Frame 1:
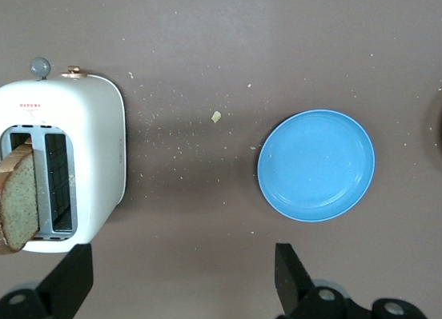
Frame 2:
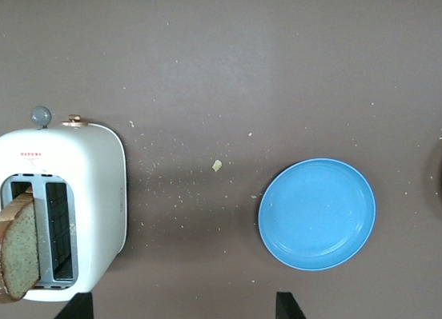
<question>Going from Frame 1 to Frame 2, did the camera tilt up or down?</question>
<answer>up</answer>
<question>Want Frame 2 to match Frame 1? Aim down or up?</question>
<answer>down</answer>
